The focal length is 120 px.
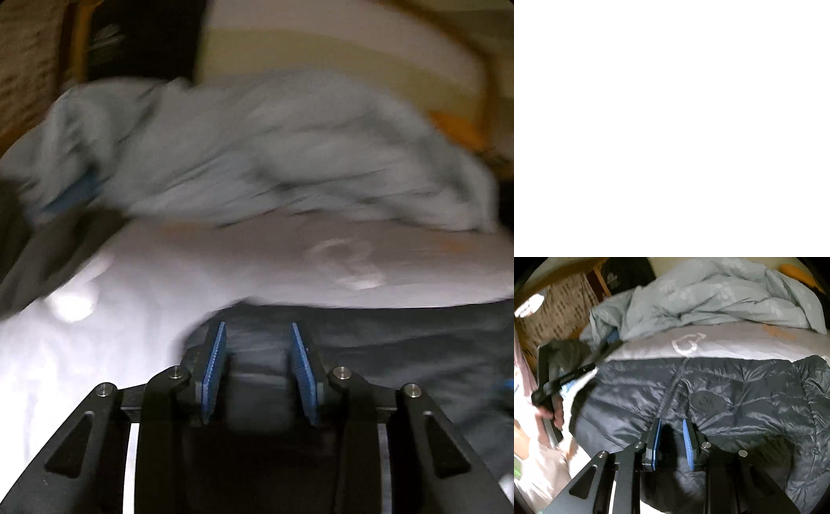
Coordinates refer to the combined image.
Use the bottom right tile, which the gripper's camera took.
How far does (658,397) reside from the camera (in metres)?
0.156

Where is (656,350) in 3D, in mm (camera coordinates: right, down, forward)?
(-48, -130, 382)

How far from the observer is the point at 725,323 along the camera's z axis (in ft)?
1.229

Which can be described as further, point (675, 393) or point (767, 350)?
point (767, 350)

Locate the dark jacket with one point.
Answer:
(731, 399)

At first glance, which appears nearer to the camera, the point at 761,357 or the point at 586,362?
the point at 761,357

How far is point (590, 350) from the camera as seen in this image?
1.776 feet

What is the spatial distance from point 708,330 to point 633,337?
33.6 centimetres

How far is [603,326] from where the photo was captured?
0.563m

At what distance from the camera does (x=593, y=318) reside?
48.8cm

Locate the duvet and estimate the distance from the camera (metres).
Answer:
(711, 296), 0.315 metres

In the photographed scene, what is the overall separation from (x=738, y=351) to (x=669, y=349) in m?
0.204

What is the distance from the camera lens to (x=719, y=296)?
0.982ft

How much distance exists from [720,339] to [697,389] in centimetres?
24.2

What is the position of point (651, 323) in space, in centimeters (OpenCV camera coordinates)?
(-8.7, -28.7, 45.5)

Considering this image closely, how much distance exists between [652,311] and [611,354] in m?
0.288

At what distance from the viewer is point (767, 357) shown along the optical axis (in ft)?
0.662

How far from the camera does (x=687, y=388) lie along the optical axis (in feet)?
0.497

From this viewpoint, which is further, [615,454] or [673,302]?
[673,302]
